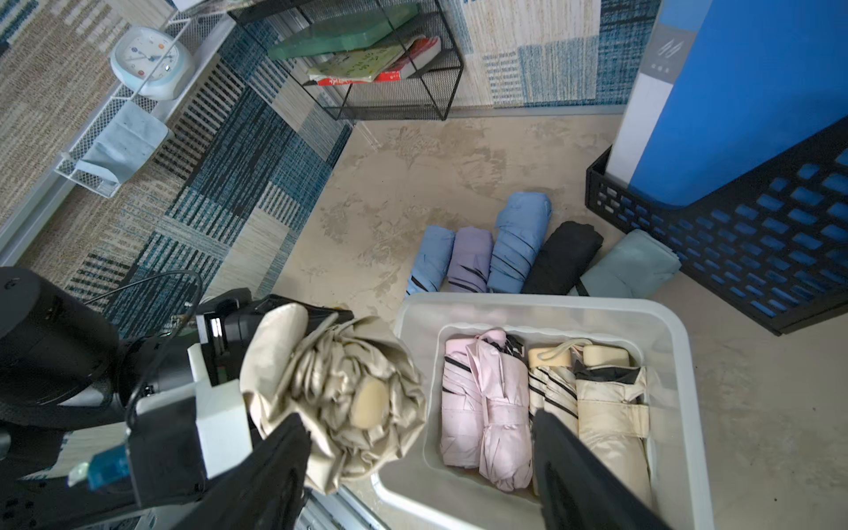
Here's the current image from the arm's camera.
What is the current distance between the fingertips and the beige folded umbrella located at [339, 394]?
approximately 2.6in

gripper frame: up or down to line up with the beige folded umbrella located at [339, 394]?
down

